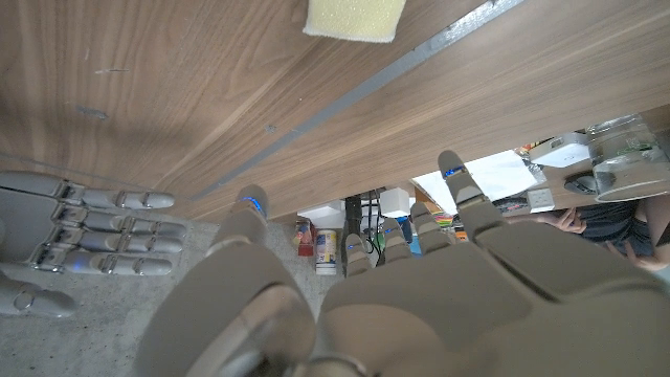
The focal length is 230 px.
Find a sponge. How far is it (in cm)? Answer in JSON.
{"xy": [354, 20], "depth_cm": 18.4}
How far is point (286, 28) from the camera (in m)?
0.205
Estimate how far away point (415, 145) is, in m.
0.376
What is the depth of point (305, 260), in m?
1.198
